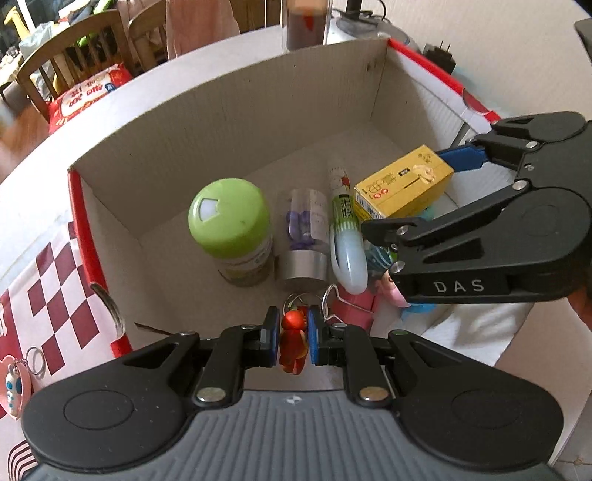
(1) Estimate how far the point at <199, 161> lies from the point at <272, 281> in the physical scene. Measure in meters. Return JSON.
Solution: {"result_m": 0.104}
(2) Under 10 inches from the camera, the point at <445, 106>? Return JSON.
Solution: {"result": true}
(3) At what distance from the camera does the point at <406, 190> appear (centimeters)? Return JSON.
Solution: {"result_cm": 15.5}
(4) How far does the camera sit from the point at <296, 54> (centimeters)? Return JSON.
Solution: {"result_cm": 16.3}
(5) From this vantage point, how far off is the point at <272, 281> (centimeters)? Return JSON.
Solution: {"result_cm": 20.1}
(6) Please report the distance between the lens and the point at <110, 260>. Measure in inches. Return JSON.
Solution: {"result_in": 5.0}
